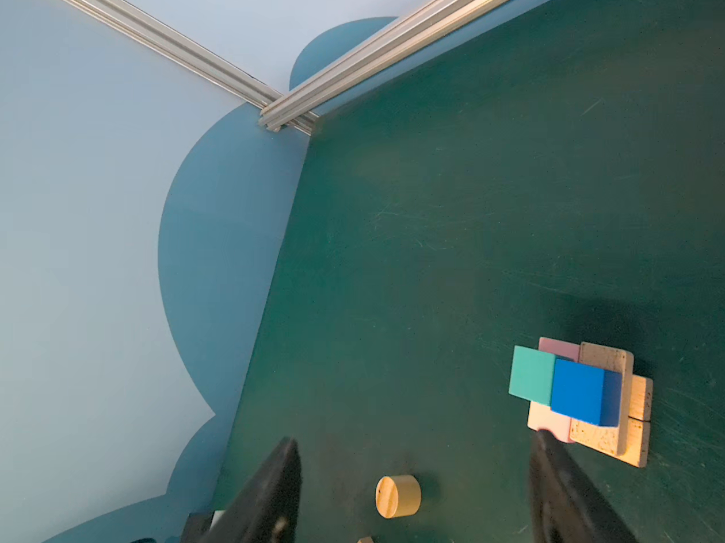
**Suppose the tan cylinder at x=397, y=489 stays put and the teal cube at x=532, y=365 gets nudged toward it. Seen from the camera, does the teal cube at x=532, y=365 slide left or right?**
Left.

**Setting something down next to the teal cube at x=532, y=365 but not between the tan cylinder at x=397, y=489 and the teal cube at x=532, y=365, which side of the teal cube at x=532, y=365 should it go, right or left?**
Right.

